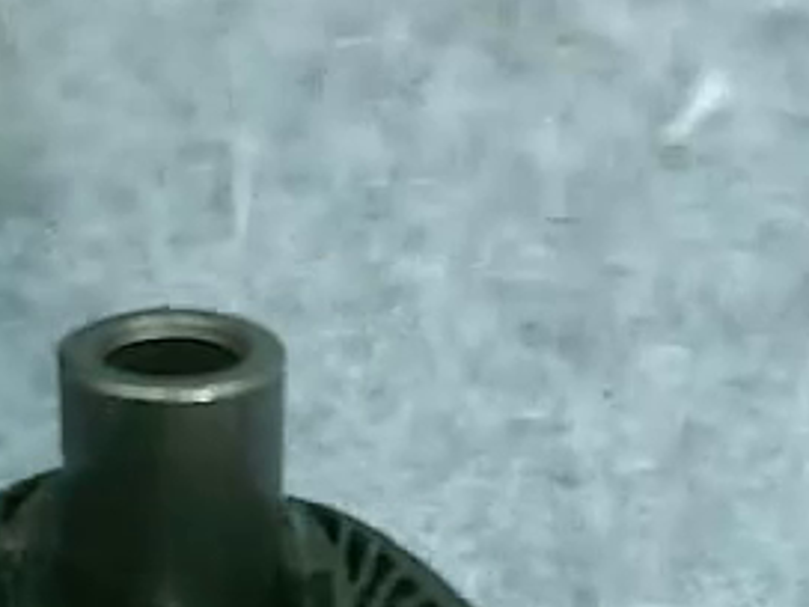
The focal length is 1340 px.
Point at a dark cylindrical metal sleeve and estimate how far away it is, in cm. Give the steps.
Location: (173, 516)
Endpoints: (60, 540), (287, 540)
Span in the image = 287 - 60 = 227 px
Actual span: about 1.9 cm
Depth = focal length * actual span / span in the image = 1340 * 1.9 / 227 = 11.2 cm
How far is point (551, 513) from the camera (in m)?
0.162
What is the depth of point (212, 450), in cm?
10.5
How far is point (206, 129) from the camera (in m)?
0.168
